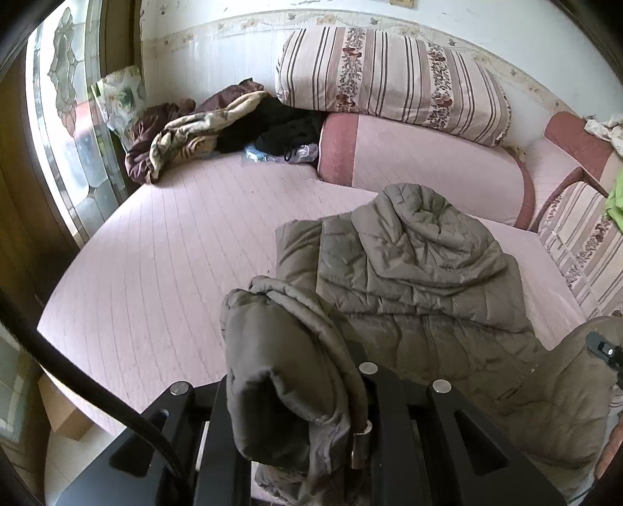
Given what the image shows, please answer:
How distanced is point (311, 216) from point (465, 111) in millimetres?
587

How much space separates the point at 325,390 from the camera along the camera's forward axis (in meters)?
0.064

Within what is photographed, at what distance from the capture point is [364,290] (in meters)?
0.333

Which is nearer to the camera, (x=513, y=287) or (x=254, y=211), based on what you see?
(x=513, y=287)

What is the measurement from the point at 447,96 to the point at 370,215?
0.535 m

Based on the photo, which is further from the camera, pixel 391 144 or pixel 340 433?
pixel 391 144

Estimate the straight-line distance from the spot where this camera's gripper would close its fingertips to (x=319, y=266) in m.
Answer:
0.216

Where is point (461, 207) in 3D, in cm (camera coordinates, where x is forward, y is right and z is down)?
(65.9, 49.5, -17.3)

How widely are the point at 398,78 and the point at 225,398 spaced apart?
790mm

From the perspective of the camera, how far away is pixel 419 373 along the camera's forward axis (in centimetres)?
25.6

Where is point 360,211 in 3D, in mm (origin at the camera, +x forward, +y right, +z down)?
(386, 84, -80)

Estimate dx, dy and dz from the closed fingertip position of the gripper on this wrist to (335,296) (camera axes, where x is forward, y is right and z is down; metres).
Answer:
(0.201, 0.036, 0.017)

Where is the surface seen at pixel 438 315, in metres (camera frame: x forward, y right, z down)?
(0.334, 0.203, 0.087)

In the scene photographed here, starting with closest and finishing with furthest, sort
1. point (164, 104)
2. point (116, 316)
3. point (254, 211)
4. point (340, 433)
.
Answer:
point (340, 433) < point (116, 316) < point (254, 211) < point (164, 104)

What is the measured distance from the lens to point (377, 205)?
0.403 meters

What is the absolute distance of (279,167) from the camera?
2.226 ft

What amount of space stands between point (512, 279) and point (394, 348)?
30.8cm

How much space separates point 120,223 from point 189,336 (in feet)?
1.401

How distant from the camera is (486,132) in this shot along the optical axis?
21.17 inches

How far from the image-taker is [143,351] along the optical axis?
0.899ft

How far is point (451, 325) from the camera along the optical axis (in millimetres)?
317

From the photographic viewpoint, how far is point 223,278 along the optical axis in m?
0.389

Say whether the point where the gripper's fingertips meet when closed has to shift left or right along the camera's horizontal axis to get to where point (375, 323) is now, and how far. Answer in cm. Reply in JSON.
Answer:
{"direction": "right", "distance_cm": 8.9}

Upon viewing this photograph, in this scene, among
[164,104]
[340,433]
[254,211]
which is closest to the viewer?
[340,433]

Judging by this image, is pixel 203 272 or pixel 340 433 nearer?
pixel 340 433

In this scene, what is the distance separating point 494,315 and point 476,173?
20.54 inches

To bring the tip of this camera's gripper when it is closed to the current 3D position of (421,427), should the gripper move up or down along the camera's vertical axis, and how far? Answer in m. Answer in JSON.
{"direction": "down", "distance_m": 0.023}
